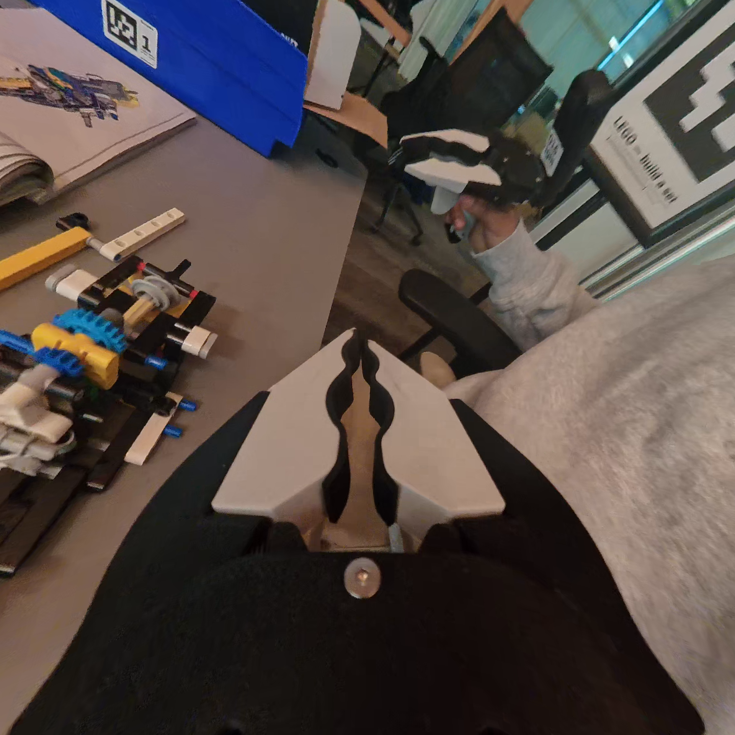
Determine the distance from point column 520, row 523 to point column 349, row 201. Use millimeters.

roughly 433 mm

If you stretched a string from point column 269, row 356 straight to point column 387, row 291, how long would it be in millimeters?

roughly 1535 mm

Checking: how far is point column 520, row 523 from my camera right now in millimeters?

roughly 62 mm

What's the depth of point column 387, row 291 in this frame in millimeters?

roughly 1690 mm

At what distance from the camera does point column 591, row 108 appear in millimeters?

roughly 271 mm

How far is point column 13, row 291 from where the picture was taken in millimeters?

roughly 155 mm

